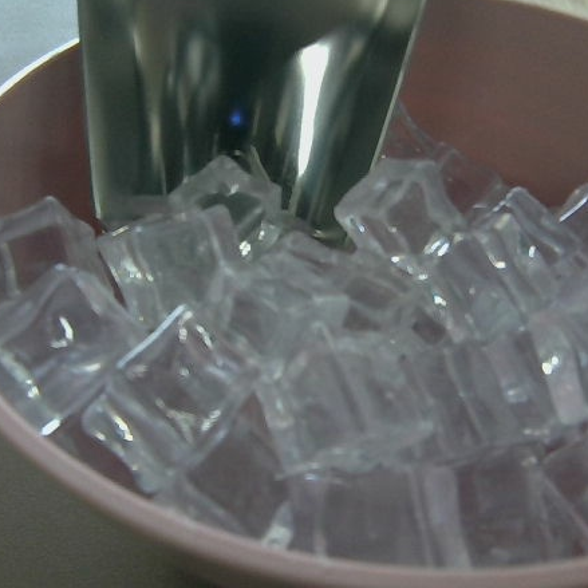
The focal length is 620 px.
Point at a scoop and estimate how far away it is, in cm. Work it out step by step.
Location: (260, 55)
Edge pixels: (86, 92), (395, 92)
Apparent span = 395 - 86 = 309 px
Physical span ≈ 8.8 cm
Depth = focal length × physical span / apparent span = 620 × 8.8 / 309 = 17.7 cm
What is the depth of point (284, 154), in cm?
18.5
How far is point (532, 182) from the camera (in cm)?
22.4
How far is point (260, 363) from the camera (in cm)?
13.7
